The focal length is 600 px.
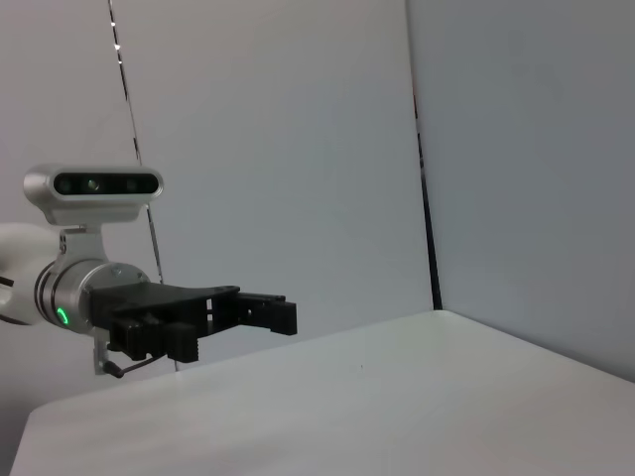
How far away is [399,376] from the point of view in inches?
27.88

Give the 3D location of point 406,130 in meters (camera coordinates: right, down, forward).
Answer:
(0.122, -0.163, 0.897)

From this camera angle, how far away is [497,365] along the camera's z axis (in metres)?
0.71

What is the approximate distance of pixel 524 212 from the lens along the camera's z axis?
736 millimetres

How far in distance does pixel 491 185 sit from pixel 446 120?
0.405ft

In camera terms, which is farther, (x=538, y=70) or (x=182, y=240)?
(x=182, y=240)

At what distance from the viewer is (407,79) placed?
2.914 ft

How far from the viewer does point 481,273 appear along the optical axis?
0.84 meters

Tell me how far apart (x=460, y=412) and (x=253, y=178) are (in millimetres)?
410

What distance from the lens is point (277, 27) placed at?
0.81 metres

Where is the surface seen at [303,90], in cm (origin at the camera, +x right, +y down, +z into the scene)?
(-2.9, -20.5, 83.0)

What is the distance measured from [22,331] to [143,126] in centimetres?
29.4

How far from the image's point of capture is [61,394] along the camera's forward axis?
0.77 metres

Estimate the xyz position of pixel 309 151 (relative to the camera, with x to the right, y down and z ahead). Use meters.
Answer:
(-0.021, -0.124, 0.844)

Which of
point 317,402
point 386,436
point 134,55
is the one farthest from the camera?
point 134,55

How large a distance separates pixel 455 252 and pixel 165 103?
18.12 inches

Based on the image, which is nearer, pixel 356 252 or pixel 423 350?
pixel 423 350

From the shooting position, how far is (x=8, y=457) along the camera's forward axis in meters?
0.75

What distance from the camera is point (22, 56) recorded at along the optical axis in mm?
706

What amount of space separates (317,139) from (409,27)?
21.6 cm

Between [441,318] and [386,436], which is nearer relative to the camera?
[386,436]

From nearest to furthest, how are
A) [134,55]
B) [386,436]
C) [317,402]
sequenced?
[386,436], [317,402], [134,55]

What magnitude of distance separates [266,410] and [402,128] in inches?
18.10
